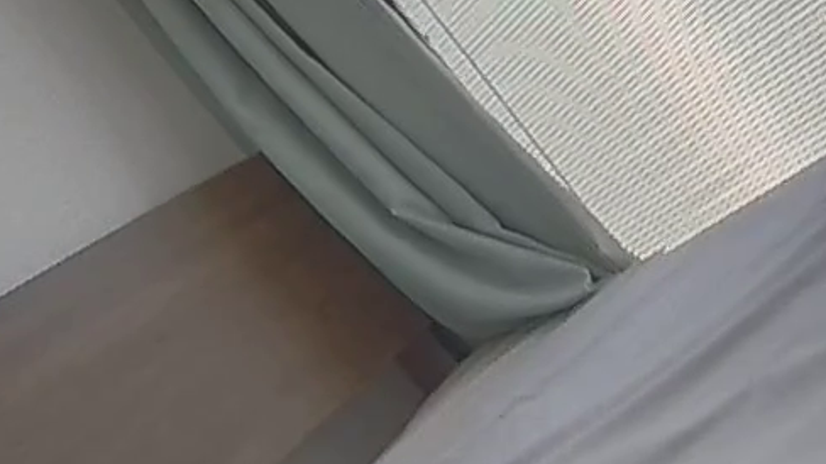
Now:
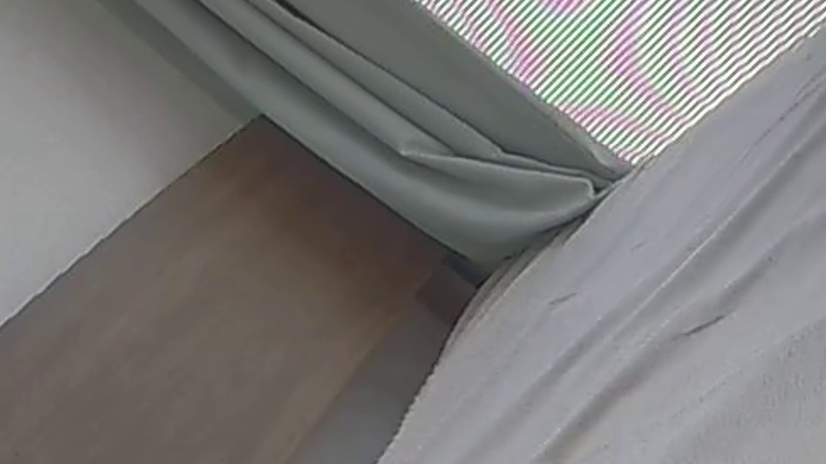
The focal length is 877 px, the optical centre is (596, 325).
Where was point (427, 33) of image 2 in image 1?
[442, 92]
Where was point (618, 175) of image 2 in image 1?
[619, 268]
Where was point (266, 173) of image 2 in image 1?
[257, 211]
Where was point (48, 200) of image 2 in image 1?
[27, 205]
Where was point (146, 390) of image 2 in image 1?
[87, 420]
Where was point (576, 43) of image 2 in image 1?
[597, 125]
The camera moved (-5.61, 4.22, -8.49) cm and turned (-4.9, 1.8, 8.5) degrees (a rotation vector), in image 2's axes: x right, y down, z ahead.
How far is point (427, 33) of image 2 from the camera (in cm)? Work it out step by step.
In image 1: (442, 92)
Lens distortion: too large to triangulate
Depth ~ 122.3 cm
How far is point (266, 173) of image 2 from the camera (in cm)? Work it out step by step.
In image 1: (257, 211)
Lens distortion: too large to triangulate
Depth ~ 133.1 cm
